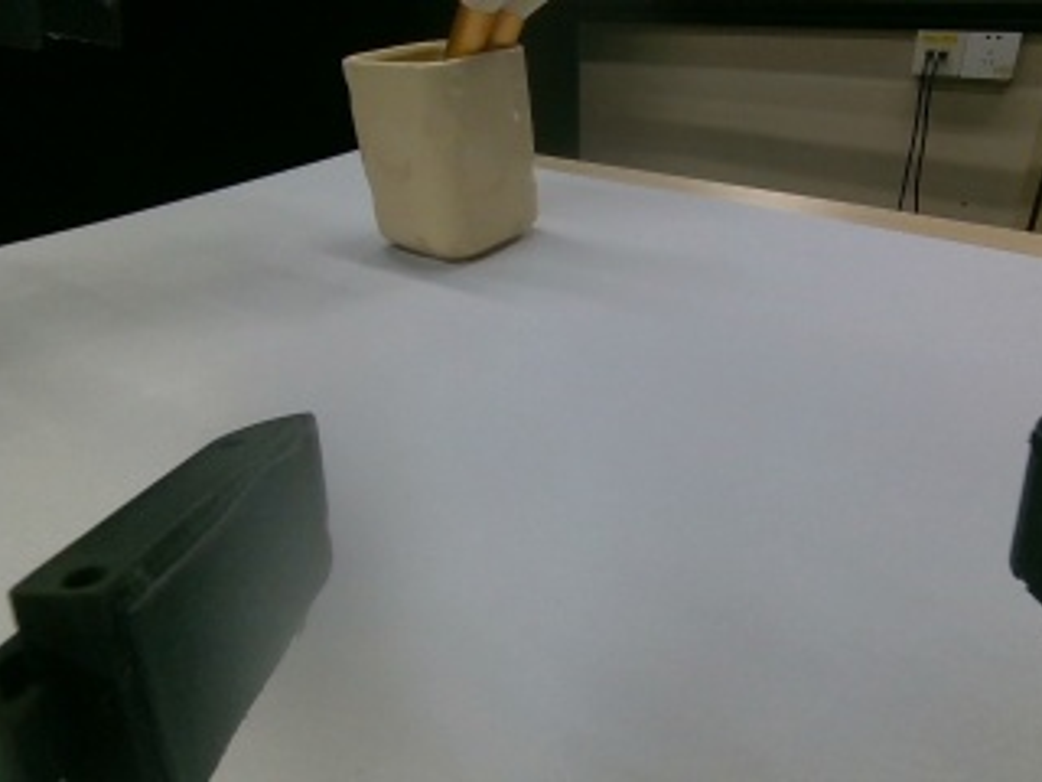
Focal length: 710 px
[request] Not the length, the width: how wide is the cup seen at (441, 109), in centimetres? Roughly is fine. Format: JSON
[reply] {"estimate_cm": 10}
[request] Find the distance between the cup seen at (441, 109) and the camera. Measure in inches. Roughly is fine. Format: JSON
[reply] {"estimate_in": 14}
